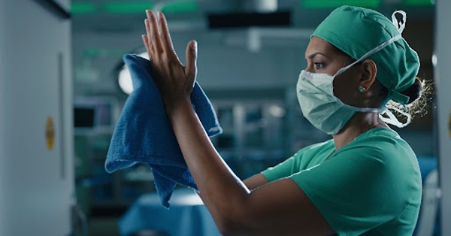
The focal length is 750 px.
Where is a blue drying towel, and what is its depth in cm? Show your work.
Position in the image: (155, 132)
Opposite edges: (141, 57), (167, 207)
Size in pixels = √((167 − 141)² + (207 − 57)²) = 152 px
True size ≈ 30.2 cm
Distance from the camera = focal length × true size ÷ size in pixels = 750 × 30.2 ÷ 152 = 149.0 cm
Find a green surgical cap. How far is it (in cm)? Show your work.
Position in the image: (368, 37)
Opposite edges: (332, 11), (414, 81)
Size in pixels = √((414 − 332)² + (81 − 11)²) = 108 px
True size ≈ 22.5 cm
Distance from the camera = focal length × true size ÷ size in pixels = 750 × 22.5 ÷ 108 = 156.2 cm
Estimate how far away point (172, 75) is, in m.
1.485
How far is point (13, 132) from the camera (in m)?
1.963
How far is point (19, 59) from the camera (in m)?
2.006
